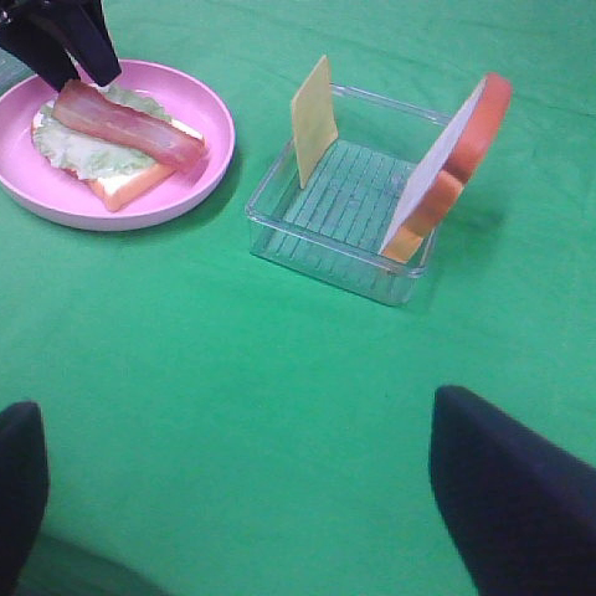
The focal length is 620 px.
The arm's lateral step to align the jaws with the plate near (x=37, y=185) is 146 millimeters left.
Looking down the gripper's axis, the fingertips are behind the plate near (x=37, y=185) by 392 millimeters.
